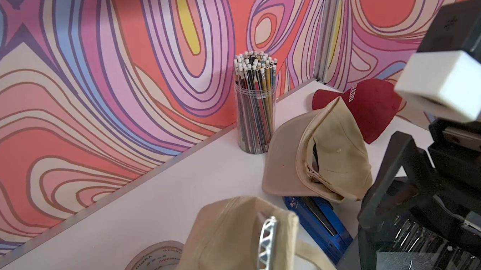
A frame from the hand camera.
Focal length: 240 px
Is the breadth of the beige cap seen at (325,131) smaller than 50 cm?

Yep

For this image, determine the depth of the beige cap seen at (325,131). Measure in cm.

48.0 cm

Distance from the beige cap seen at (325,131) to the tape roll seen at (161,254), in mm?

347 mm

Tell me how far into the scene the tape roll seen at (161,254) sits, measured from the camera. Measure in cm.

34.4 cm

